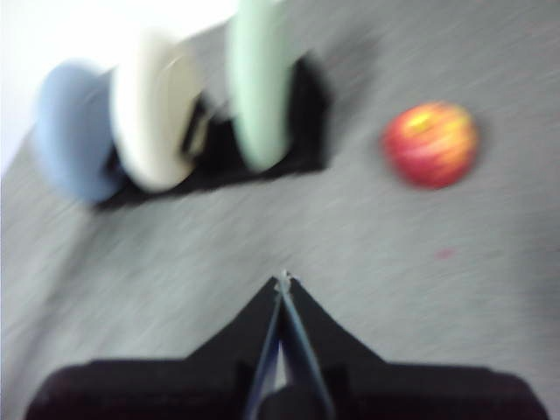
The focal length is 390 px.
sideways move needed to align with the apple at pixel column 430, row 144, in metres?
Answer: 0.122 to the right
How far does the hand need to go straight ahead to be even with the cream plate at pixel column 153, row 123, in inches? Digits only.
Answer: 12.6
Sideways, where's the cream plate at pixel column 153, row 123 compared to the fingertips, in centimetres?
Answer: 14.5 to the left
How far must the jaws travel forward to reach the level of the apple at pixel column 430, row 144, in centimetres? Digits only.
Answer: 21.5
